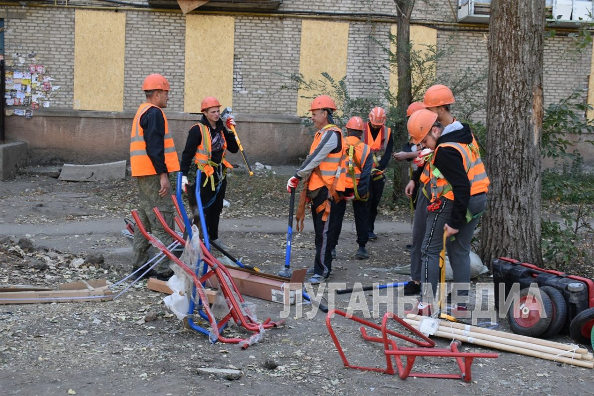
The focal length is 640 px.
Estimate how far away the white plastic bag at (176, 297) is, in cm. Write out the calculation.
Edges: (172, 275), (182, 320)
Actual size ≈ 32.7 cm
Apparent size = √((182 - 172)² + (320 - 275)²) = 46 px
Distance = focal length × actual size / apparent size = 640 × 32.7 / 46 = 455.0 cm
